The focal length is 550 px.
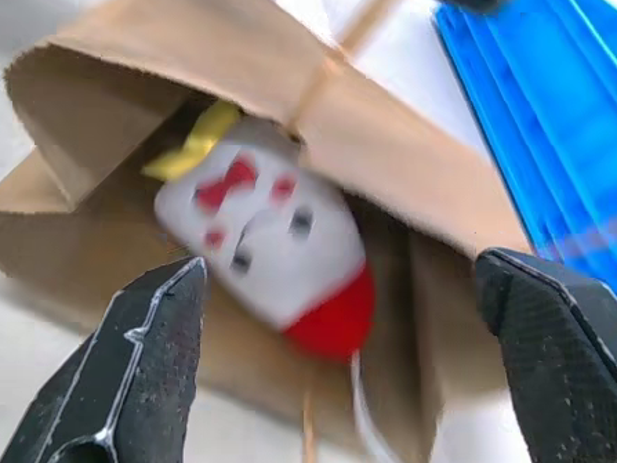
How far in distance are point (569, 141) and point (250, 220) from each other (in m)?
0.348

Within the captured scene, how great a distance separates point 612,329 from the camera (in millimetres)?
69

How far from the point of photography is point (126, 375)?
2.55 inches

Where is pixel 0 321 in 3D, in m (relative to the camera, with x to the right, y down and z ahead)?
(-0.099, 0.029, 0.172)

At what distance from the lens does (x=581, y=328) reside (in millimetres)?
71

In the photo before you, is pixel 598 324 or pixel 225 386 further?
pixel 225 386

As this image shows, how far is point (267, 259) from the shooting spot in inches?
7.32

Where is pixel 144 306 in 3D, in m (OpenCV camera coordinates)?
(-0.023, 0.010, 0.076)

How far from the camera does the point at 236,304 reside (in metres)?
0.218

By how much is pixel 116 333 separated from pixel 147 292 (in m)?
0.010

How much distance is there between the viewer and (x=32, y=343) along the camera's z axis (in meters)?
0.173

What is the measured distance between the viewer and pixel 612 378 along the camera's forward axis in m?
0.065

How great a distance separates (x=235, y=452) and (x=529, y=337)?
13.5 cm

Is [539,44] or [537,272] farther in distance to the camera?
[539,44]

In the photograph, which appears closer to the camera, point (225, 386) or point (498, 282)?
point (498, 282)

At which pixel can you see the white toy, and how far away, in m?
(265, 232), 0.182 m

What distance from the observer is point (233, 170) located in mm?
174

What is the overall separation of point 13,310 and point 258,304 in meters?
0.081
